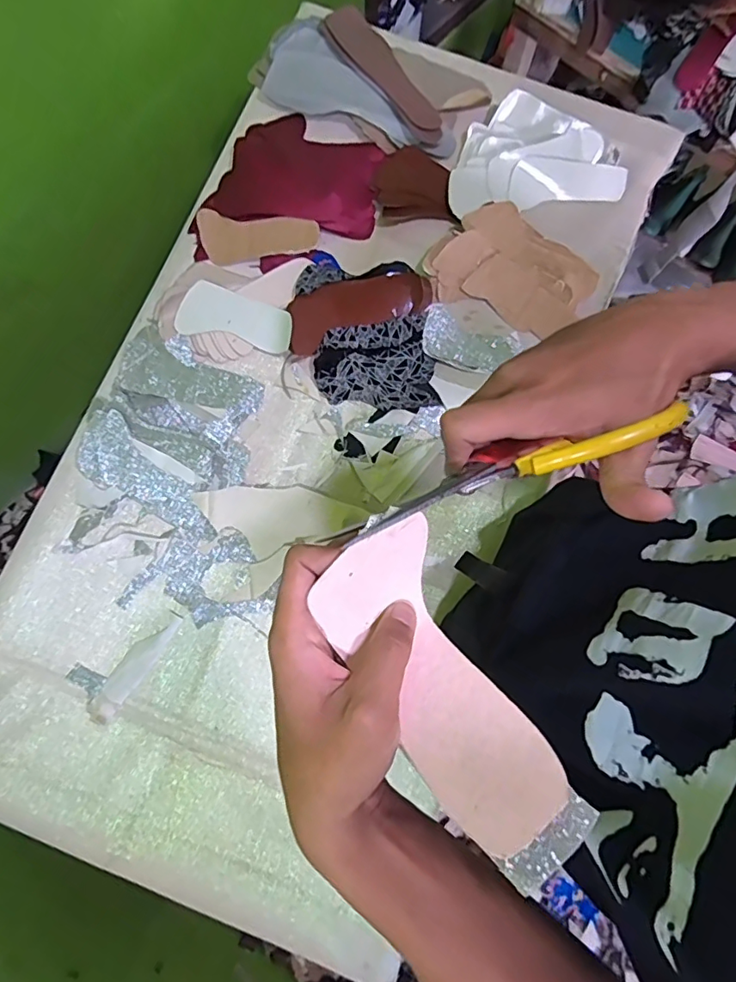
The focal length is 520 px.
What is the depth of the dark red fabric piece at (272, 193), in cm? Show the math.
Edge pixels: (193, 218), (375, 217)
Real size ≈ 26.0 cm
Apparent size = sqrt((375 - 193)^2 + (218 - 217)^2) = 182 px
Depth = focal length * real size / apparent size = 520 * 26.0 / 182 = 74.3 cm
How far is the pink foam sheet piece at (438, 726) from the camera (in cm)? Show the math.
Edge pixels: (354, 544), (546, 877)
Real size ≈ 17.7 cm
Apparent size = sqrt((546 - 354)^2 + (877 - 544)^2) = 384 px
Depth = focal length * real size / apparent size = 520 * 17.7 / 384 = 24.0 cm
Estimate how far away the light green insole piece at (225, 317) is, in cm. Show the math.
Edge pixels: (179, 305), (292, 332)
Real size ≈ 15.5 cm
Apparent size = sqrt((292 - 179)^2 + (332 - 305)^2) = 116 px
Depth = focal length * real size / apparent size = 520 * 15.5 / 116 = 69.5 cm
